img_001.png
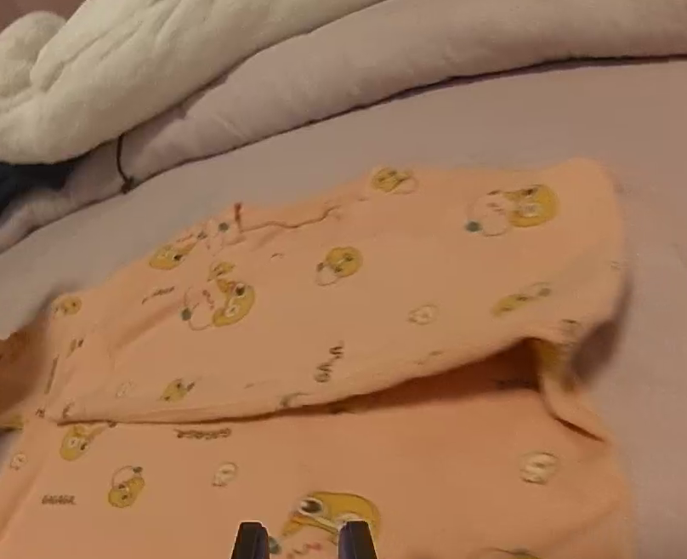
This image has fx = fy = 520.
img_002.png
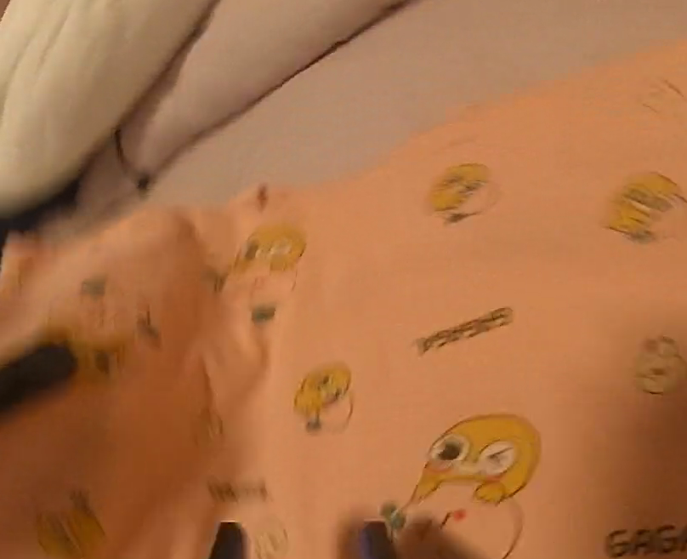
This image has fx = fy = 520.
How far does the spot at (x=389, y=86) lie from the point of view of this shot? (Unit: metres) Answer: Depth: 0.310 m.
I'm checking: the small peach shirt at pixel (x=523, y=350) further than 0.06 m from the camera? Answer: yes
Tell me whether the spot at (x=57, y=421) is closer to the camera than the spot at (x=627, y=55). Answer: yes
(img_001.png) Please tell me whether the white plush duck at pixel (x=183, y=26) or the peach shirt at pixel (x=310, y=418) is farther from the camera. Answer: The white plush duck is more distant.
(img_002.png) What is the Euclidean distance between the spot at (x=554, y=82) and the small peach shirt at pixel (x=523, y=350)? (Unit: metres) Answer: It's about 0.133 m.
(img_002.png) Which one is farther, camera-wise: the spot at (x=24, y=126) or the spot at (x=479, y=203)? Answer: The more distant is the spot at (x=24, y=126).
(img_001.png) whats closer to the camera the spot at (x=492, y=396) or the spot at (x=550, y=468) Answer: It's the spot at (x=550, y=468).
